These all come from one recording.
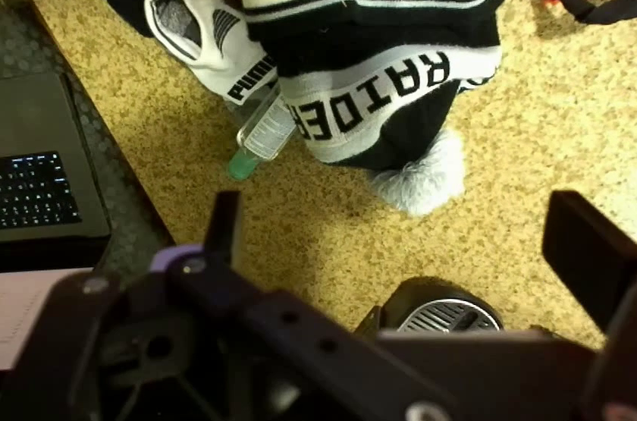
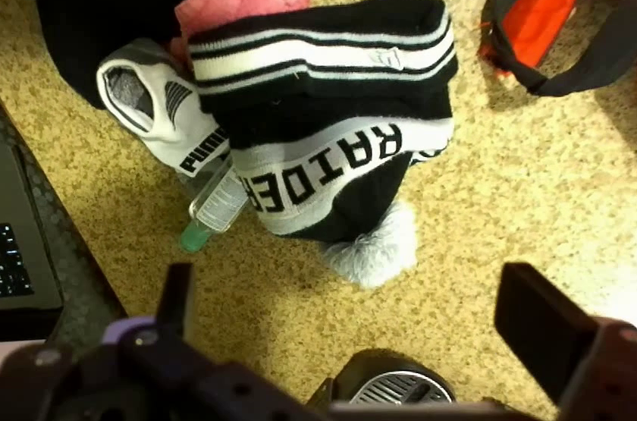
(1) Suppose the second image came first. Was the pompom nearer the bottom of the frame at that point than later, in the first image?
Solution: yes
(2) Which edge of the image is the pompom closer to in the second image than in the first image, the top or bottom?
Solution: bottom
